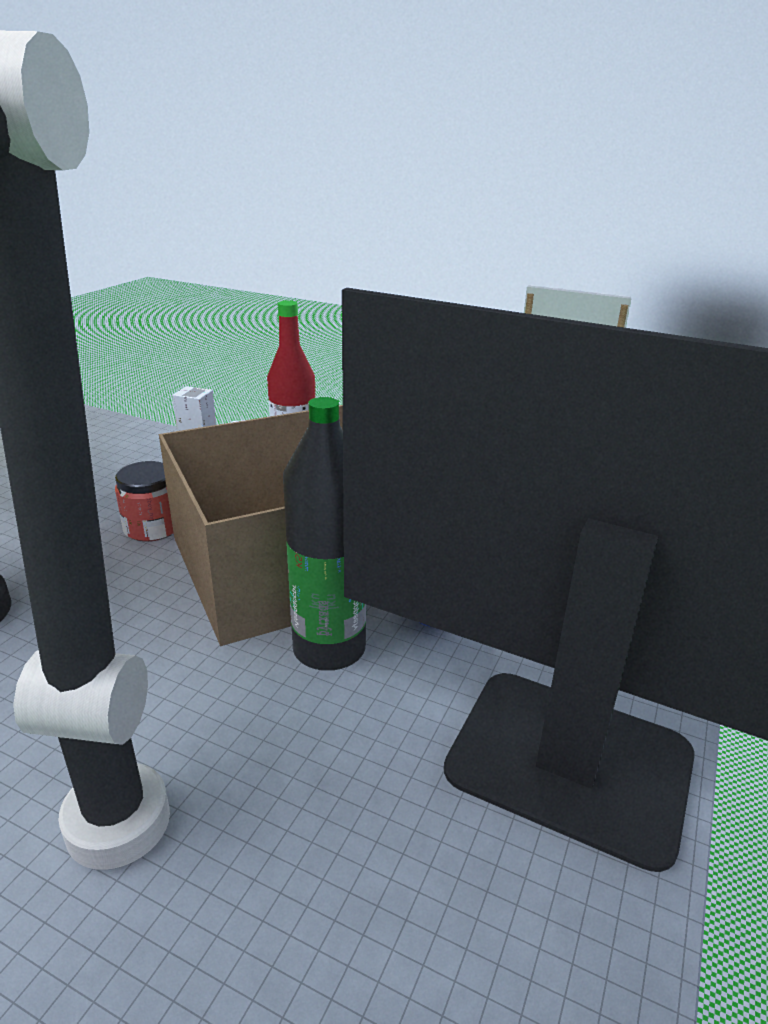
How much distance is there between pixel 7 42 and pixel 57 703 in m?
0.42

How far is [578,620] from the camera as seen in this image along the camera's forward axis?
0.59 meters

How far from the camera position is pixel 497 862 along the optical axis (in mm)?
610

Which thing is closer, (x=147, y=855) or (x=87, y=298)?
(x=147, y=855)

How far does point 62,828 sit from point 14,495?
1.004ft

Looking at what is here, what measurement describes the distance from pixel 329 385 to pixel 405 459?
3717 mm

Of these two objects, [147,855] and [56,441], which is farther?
[147,855]

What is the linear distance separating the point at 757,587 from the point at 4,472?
116.4 cm

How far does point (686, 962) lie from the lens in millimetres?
542

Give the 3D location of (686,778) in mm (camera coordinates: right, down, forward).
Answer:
(292, 257, 678)

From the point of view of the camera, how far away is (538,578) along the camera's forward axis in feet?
2.03

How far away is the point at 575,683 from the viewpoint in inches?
24.34

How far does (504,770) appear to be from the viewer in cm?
68.2

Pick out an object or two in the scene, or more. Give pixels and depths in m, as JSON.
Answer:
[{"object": "bottle", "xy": [320, 547], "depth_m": 0.723}]

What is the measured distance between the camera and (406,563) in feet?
2.24

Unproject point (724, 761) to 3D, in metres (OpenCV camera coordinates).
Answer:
(0.908, 0.665, 1.873)

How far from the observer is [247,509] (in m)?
1.07

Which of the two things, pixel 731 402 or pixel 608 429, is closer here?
pixel 731 402
